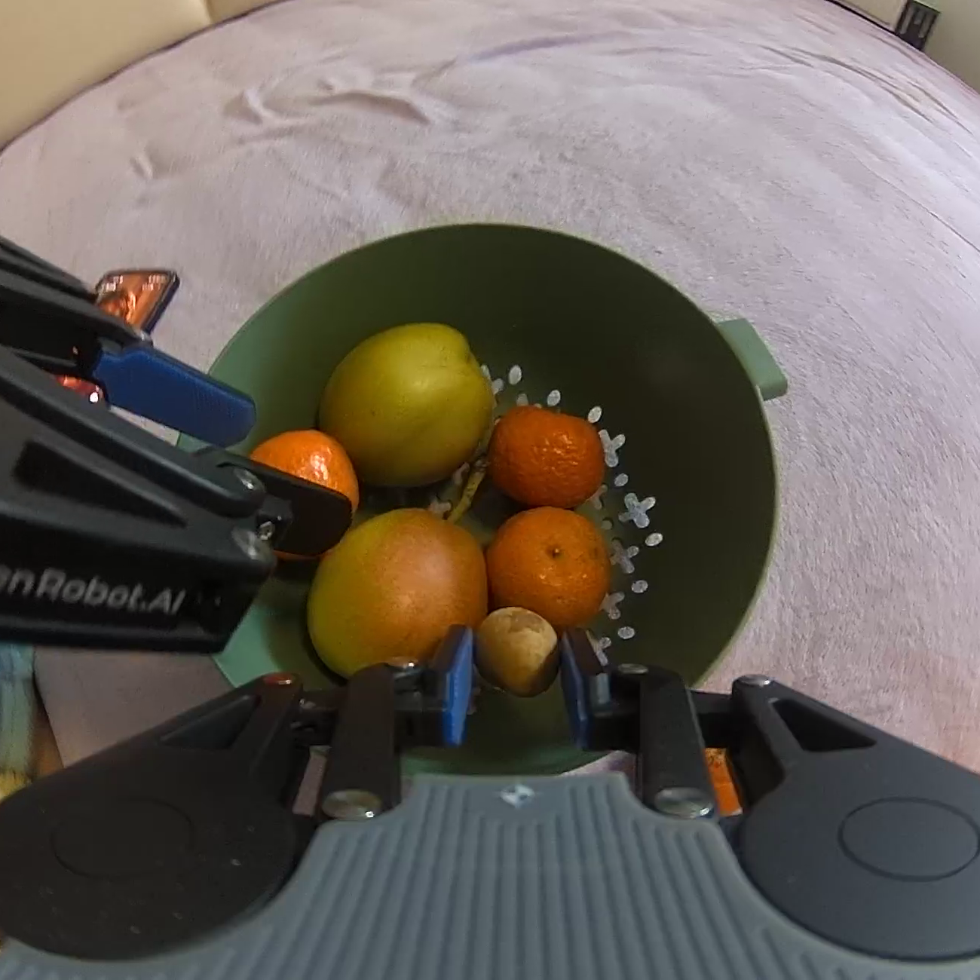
Looking at the image, the yellow-green apple is positioned relative to the red-blushed pear in this vertical direction: up.
The move from the red-blushed pear located at (398,580) to the phone located at (138,294) in camera left/right, up/down and forward/back is 7.7 inches to the left, 6.1 inches up and 3.8 inches forward.
direction to move the green colander to reach the yellow-green apple, left or right: left
Horizontally in the image, the small brown round fruit located at (516,652) is, relative to the phone, to the right.
Pushing the green colander to the small brown round fruit located at (516,652) moves it, in depth from the camera, closer
